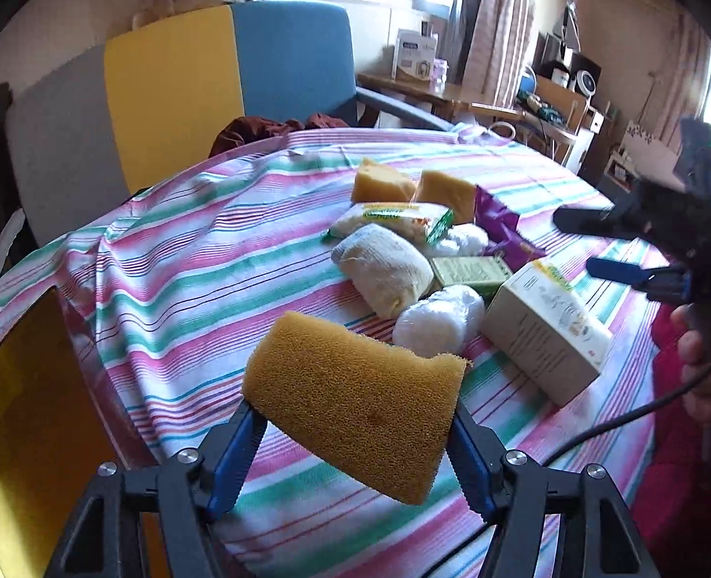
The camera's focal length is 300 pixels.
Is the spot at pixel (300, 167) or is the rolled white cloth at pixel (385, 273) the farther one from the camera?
The spot at pixel (300, 167).
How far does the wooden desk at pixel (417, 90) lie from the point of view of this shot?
84.1 cm.
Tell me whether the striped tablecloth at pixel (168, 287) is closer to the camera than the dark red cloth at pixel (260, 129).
Yes.
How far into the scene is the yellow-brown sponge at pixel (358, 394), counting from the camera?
9.4 cm.
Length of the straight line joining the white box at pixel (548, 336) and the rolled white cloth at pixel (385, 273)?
12.2 cm.
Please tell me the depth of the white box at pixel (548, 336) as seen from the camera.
17.0 cm.
